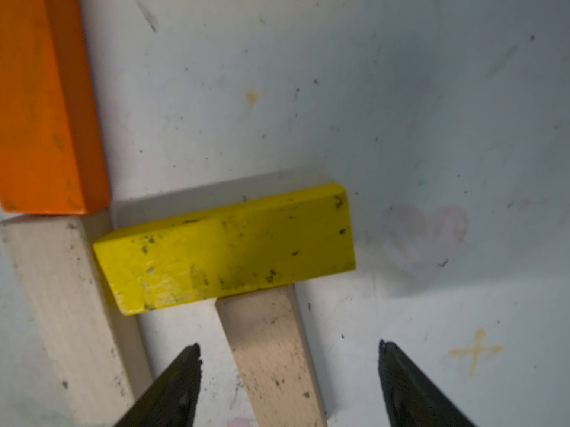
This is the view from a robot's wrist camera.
Query: How far ahead, along the approach direction, is the orange block at x=13, y=22 from the gripper fingers?
Result: about 2cm
Query: Needed: the hand-frame displacement taking the fingertips to the top yellow bar at x=274, y=242.
Result: 0cm left, 4cm up and 1cm forward
Query: left or right of the jaws: the orange block at x=13, y=22
Result: left
Query: Using the camera on the wrist, should the hand be nudged up or down to point right at the orange block at x=13, y=22?
Result: up
